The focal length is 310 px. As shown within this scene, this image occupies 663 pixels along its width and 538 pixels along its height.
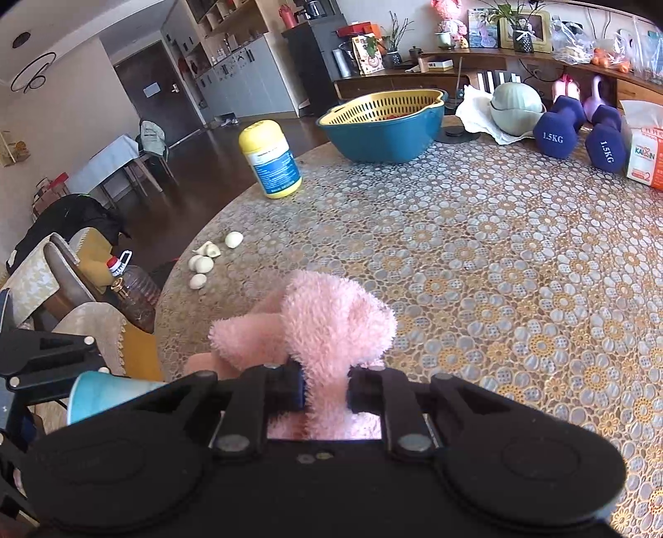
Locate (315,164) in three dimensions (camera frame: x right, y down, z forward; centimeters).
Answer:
(-1.7, -19.4, 48.3)

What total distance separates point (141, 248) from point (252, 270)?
2.027 meters

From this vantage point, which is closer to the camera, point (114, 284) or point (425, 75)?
point (114, 284)

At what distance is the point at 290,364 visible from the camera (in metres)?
0.107

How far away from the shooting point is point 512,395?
153 mm

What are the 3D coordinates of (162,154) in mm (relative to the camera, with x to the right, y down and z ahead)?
(-1693, -1321, 2687)

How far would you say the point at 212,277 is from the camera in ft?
1.144

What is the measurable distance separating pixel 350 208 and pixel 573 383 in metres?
0.286

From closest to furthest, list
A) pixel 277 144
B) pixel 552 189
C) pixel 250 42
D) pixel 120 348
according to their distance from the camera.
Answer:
1. pixel 552 189
2. pixel 277 144
3. pixel 120 348
4. pixel 250 42

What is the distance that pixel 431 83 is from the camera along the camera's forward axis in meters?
1.464

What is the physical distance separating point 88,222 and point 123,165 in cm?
156.4

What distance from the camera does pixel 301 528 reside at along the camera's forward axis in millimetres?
36

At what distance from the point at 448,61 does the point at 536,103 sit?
1510mm

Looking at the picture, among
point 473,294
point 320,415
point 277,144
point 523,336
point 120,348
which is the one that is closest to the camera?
point 320,415

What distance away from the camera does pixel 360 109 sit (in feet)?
1.510

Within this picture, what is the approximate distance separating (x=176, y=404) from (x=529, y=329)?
0.210 metres

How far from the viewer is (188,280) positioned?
0.363 meters

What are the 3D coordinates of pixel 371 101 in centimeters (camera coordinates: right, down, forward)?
(7.7, -30.7, 45.5)

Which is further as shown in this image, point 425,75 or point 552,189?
point 425,75

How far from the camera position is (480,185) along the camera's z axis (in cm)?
30.7

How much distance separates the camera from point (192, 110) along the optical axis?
412.3 centimetres

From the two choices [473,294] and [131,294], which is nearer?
[473,294]

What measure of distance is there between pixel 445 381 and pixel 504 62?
1869 mm
